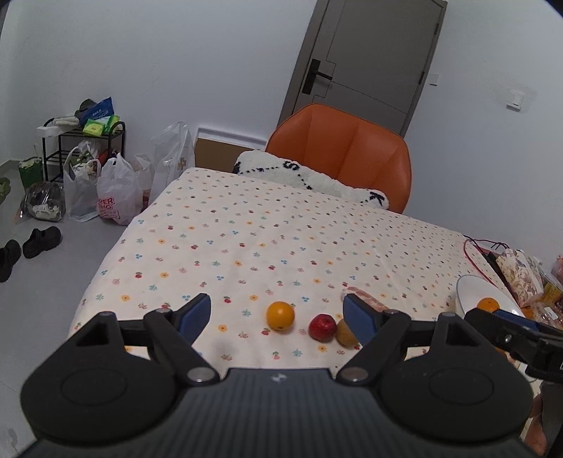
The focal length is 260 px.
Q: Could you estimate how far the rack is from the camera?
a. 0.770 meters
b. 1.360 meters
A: b
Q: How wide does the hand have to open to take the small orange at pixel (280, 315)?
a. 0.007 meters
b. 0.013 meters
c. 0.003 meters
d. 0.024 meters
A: d
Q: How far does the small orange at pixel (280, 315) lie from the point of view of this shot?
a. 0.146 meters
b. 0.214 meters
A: b
